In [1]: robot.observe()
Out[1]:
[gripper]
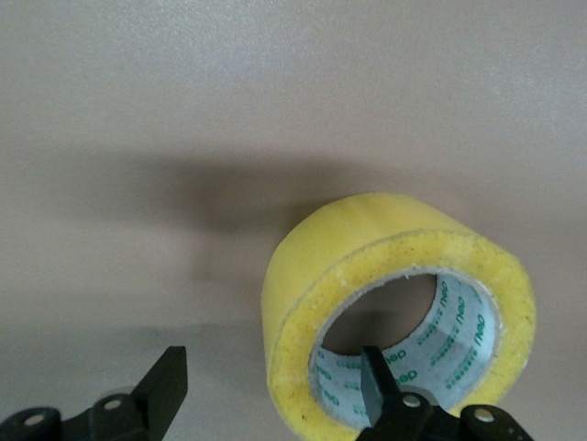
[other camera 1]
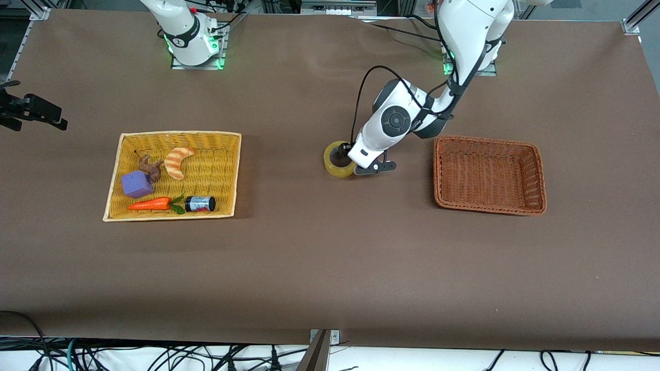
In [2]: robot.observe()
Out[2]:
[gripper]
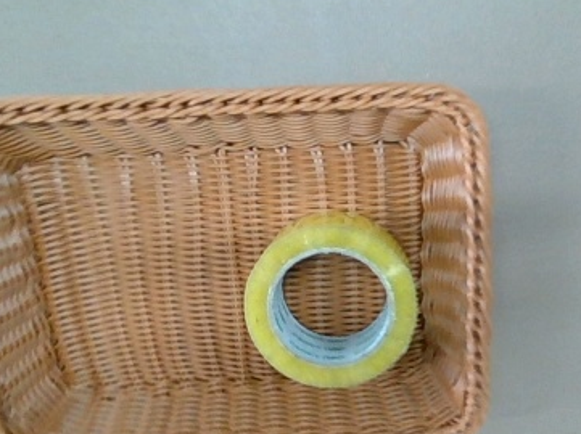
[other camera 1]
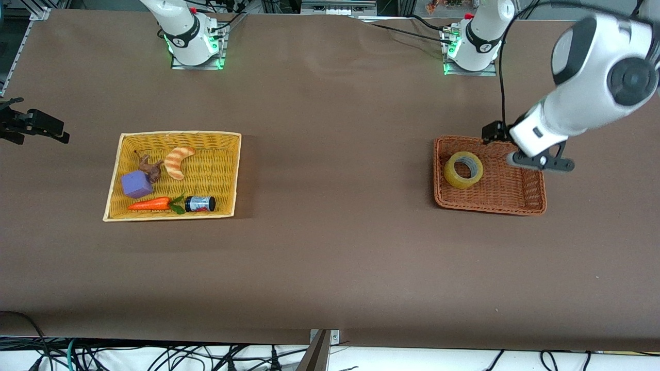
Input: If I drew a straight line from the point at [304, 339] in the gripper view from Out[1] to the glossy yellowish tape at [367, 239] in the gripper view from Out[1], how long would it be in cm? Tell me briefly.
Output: Looks like 4.0 centimeters.
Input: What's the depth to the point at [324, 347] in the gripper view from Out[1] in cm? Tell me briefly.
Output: The depth is 17.7 centimeters.
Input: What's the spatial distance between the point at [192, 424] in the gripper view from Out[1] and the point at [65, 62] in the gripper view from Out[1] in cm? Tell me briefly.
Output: My estimate is 17.3 centimeters.
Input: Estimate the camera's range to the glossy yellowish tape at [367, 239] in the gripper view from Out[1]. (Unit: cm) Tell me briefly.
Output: Looks like 11.6 centimeters.
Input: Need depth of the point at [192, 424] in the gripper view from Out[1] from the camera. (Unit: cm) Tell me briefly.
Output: Looks like 18.3 centimeters.
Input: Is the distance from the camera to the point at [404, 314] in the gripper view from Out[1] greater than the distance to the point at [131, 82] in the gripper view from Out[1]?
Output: Yes
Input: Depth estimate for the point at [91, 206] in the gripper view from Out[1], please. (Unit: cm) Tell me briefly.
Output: It's about 13.8 centimeters away.
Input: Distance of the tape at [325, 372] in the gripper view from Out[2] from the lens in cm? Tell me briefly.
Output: Depth: 40.3 centimeters.
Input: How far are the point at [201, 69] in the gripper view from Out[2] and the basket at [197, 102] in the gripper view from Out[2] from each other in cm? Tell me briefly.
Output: Roughly 6.3 centimeters.
